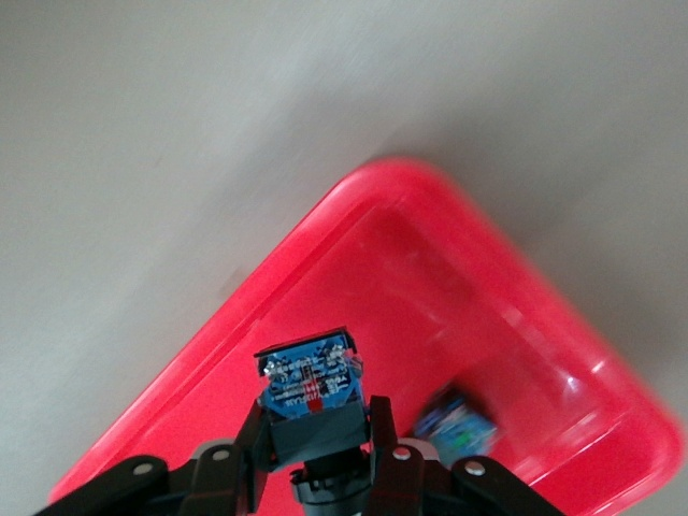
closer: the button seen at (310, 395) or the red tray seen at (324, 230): the button
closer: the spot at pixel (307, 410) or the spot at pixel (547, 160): the spot at pixel (307, 410)
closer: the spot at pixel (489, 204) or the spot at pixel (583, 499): the spot at pixel (489, 204)
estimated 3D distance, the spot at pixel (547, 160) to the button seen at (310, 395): 6.4 inches
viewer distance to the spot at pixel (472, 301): 9.2 inches
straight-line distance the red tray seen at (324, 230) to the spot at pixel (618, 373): 6.7 inches
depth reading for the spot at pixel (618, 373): 8.5 inches
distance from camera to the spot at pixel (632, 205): 8.4 inches
